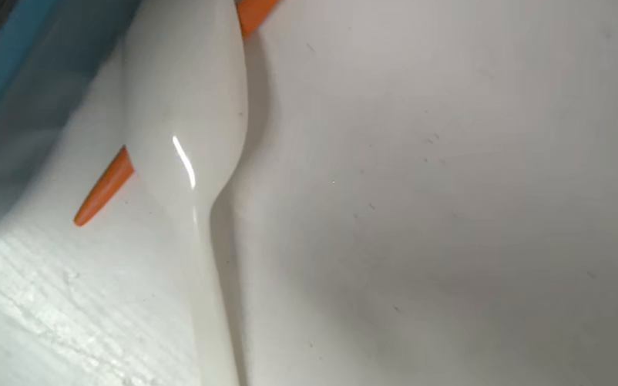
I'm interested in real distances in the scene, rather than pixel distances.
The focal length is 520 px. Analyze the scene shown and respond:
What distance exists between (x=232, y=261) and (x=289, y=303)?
2.1cm

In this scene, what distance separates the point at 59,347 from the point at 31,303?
0.014 meters

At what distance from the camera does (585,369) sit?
0.166 m

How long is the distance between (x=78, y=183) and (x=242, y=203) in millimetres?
48

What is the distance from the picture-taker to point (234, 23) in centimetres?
13.9

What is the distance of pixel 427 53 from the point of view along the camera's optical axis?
0.506 feet

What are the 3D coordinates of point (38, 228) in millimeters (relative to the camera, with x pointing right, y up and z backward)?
(-79, -9, -152)

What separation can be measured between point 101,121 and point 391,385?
113 mm

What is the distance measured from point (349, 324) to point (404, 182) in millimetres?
43

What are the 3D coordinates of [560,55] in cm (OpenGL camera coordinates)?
(7.7, 4.0, -15.7)

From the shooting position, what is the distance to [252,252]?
0.156 m

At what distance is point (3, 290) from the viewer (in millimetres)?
154

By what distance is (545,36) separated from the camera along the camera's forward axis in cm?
15.6

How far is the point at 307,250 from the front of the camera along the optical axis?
0.157 m

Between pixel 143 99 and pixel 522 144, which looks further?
pixel 522 144

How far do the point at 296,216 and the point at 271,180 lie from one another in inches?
0.48

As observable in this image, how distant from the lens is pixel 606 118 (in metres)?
0.160

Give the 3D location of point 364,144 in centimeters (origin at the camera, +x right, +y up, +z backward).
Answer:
(1.6, 1.4, -15.5)

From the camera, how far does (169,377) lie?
15.8 centimetres

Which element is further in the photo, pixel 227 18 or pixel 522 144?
pixel 522 144
